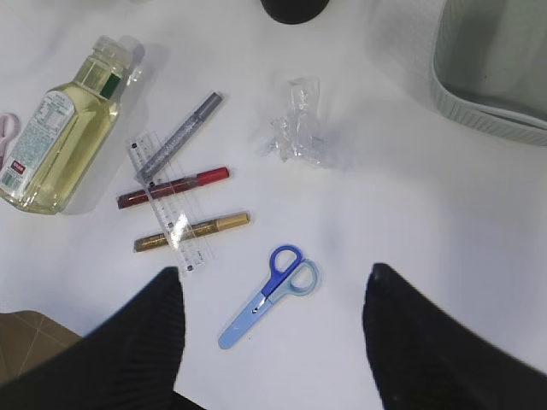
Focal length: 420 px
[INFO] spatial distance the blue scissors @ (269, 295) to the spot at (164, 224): 13.7 centimeters.
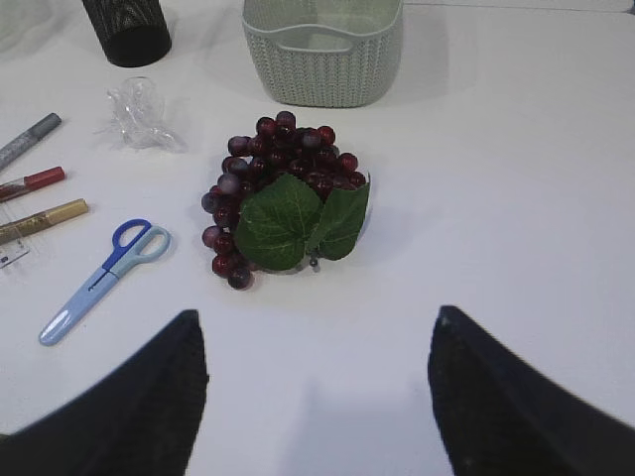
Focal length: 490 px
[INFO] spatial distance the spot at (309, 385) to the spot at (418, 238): 15.1 centimeters.
